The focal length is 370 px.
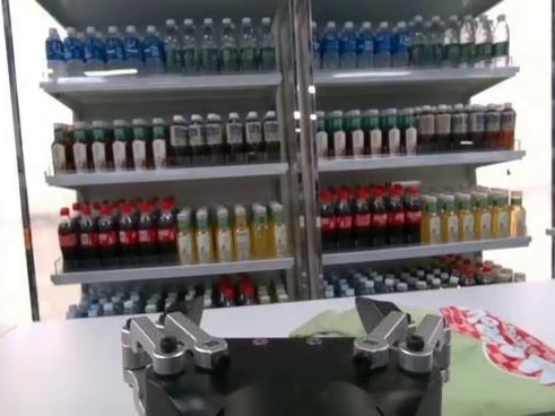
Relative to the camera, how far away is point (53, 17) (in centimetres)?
147.7

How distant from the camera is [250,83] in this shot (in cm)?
138.2

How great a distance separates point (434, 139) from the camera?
5.044ft

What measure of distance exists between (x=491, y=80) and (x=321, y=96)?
70.3cm

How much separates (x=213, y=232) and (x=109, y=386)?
98.9cm

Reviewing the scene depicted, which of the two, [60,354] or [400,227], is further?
[400,227]

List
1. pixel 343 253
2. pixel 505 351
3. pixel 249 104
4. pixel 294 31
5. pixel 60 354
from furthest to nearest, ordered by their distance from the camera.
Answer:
1. pixel 249 104
2. pixel 343 253
3. pixel 294 31
4. pixel 60 354
5. pixel 505 351

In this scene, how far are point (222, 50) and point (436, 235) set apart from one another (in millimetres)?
1102

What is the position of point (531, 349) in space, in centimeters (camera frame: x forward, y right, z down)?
(44.1, 29.3, 16.4)

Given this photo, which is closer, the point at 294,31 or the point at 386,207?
the point at 294,31

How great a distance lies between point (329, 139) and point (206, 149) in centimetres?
47.9

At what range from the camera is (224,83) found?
4.486 feet

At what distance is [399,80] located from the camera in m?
1.506

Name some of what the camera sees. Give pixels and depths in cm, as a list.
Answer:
- shirt [494, 352]: 42.4 cm

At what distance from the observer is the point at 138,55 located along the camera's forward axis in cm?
136.3

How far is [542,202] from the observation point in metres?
2.196

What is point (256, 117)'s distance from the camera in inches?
56.00

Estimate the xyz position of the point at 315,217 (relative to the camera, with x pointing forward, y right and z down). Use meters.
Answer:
(1.327, 0.133, 0.034)
